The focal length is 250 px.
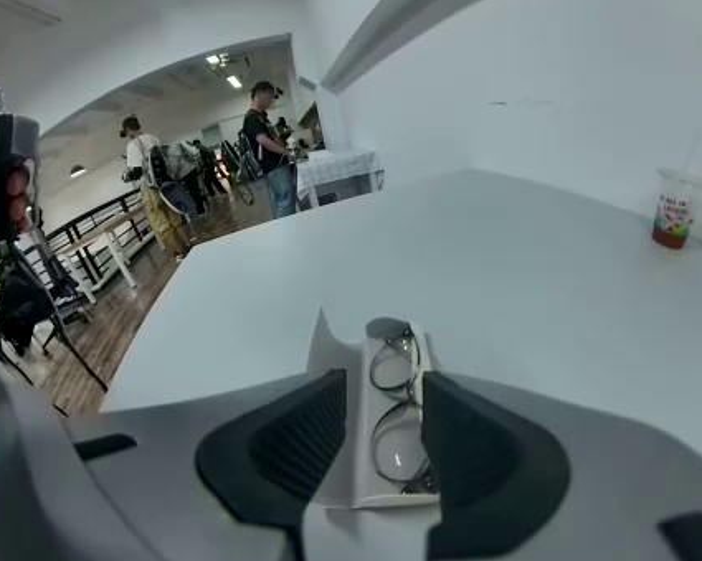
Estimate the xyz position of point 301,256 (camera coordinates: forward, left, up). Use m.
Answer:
(0.486, 0.098, 0.046)

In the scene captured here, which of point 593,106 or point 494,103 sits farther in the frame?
point 494,103

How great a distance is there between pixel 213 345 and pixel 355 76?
2034 millimetres

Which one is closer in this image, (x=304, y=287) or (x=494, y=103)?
(x=304, y=287)

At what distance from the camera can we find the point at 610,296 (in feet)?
0.702

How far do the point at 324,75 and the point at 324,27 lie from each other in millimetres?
459

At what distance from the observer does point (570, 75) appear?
315 millimetres

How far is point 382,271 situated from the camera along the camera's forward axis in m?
0.383

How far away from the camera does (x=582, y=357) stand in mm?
180

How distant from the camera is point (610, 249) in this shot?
0.889 ft

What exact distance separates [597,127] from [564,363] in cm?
55.1

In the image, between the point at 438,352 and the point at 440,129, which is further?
the point at 440,129

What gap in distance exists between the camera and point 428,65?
0.765 meters

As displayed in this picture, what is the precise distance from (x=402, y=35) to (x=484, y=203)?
1.022 m

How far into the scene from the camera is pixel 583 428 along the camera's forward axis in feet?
0.434

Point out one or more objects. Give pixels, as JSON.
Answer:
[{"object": "glasses", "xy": [403, 444]}, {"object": "clear cup", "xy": [674, 212]}]

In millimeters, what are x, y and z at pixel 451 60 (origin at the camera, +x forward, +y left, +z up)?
(641, -346, 793)

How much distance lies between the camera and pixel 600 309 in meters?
0.208
